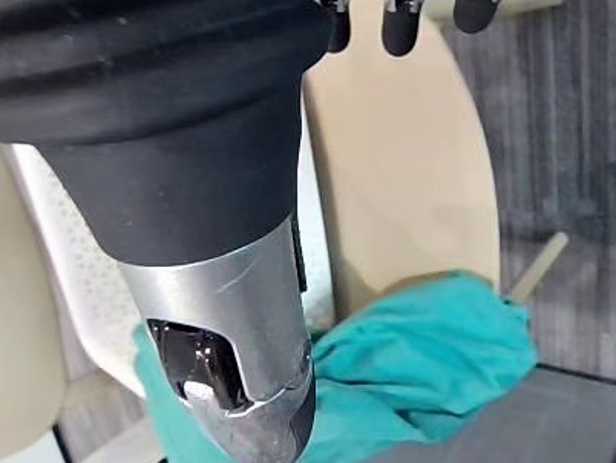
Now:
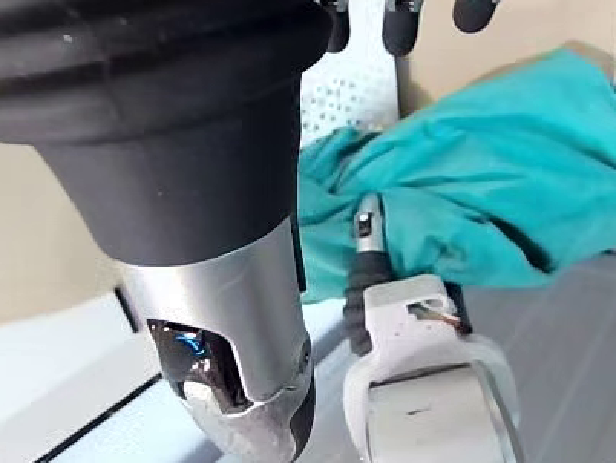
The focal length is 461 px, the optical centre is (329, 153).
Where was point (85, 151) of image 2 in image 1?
on the gripper
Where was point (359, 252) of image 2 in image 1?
hidden
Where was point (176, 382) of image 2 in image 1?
on the gripper
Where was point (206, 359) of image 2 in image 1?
on the gripper
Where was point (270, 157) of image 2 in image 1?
on the gripper
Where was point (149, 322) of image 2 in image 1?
on the gripper
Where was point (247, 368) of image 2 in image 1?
on the gripper
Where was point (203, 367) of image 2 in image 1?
on the gripper
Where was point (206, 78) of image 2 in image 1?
on the gripper
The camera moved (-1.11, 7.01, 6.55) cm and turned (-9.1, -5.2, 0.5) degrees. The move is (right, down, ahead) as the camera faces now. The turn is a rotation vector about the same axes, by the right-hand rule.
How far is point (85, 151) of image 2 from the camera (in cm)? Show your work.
In image 1: it moves with the camera, so can't triangulate
Depth ≈ 5.4 cm
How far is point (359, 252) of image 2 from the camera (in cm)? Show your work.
In image 1: hidden, so can't triangulate
Depth ≈ 24.1 cm
